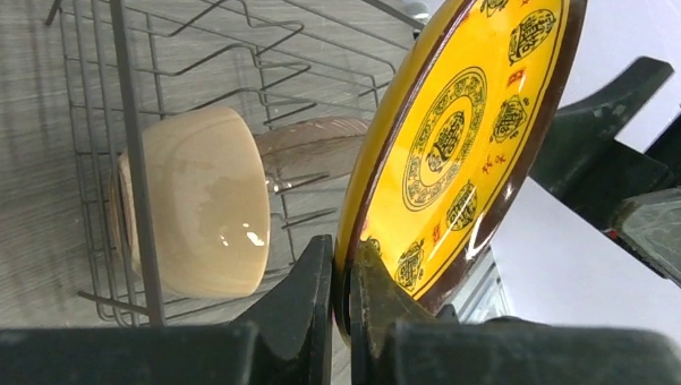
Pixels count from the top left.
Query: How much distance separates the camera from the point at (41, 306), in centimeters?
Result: 28.1 cm
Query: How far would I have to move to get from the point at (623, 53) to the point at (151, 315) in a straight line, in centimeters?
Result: 68.7 cm
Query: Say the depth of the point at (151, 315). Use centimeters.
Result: 21.7 cm
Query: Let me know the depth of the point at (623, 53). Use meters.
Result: 0.655 m
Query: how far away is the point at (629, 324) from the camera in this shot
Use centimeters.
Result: 75.8 cm
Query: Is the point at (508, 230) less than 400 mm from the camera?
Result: No
